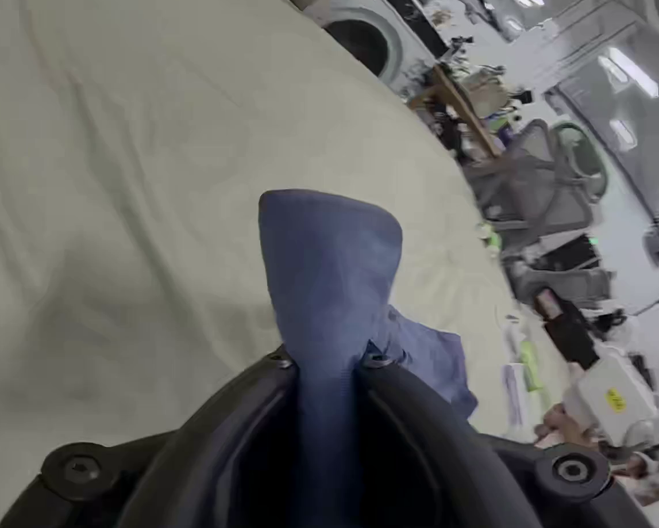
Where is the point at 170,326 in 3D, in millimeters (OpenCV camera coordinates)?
(-109, 48, 212)

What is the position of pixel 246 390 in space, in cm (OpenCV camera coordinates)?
(-2.2, 3.5, 8.4)

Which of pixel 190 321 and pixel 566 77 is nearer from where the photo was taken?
pixel 190 321

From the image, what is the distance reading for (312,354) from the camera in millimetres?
100

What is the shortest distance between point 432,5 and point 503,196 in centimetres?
91.9

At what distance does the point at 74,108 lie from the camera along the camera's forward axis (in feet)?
0.607

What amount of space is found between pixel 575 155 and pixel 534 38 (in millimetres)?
6275

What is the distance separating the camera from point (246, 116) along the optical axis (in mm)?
355

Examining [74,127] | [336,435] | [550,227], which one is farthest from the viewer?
[550,227]

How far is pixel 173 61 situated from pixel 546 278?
228.3 cm

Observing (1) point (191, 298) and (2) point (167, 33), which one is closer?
(1) point (191, 298)

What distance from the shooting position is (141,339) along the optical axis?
0.192 meters

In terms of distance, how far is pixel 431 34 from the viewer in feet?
3.587

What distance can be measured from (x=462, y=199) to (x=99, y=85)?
3.605ft

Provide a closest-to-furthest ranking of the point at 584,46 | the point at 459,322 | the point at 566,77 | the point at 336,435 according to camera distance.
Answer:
the point at 336,435 < the point at 459,322 < the point at 584,46 < the point at 566,77

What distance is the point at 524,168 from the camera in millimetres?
1212

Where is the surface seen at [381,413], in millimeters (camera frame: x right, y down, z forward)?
(13, 39, 79)

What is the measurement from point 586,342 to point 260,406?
384 mm

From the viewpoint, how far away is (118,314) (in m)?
0.184

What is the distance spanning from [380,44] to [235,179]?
3.990 ft

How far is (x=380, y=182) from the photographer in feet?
1.884

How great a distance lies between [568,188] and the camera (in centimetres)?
108.0

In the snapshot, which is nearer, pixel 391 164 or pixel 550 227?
pixel 391 164
